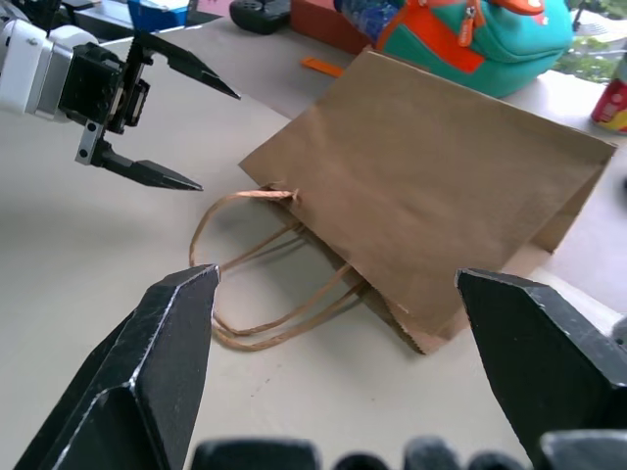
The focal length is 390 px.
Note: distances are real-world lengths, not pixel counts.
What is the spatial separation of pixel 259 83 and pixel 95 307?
0.365 m

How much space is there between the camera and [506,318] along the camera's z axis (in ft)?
0.268

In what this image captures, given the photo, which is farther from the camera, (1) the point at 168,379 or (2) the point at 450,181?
(2) the point at 450,181

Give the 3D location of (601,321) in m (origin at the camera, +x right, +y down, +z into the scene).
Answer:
(0.182, 0.053, 0.238)

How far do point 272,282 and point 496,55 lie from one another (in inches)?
14.61

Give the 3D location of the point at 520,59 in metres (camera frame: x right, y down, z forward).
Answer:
(0.255, -0.213, 0.460)

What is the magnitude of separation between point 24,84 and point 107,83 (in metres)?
0.049

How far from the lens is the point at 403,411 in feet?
0.685

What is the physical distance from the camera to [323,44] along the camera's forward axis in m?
0.613

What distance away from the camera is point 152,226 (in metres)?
0.315

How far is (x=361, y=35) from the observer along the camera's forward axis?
55.8 centimetres

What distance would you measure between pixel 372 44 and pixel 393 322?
39.6cm

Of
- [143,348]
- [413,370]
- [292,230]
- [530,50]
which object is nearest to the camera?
[143,348]

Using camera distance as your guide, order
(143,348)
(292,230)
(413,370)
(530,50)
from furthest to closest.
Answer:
(530,50) → (292,230) → (413,370) → (143,348)

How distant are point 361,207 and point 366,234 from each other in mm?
22

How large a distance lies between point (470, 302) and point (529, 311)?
0.081 ft

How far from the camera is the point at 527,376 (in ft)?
0.244

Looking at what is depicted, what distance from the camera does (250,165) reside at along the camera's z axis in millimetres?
327

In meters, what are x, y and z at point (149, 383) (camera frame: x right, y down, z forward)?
(-0.026, 0.024, 0.062)

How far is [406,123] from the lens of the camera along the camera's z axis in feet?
0.959

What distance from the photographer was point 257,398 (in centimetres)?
21.7

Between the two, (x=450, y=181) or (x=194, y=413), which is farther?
(x=450, y=181)

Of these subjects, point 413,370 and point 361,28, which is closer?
point 413,370
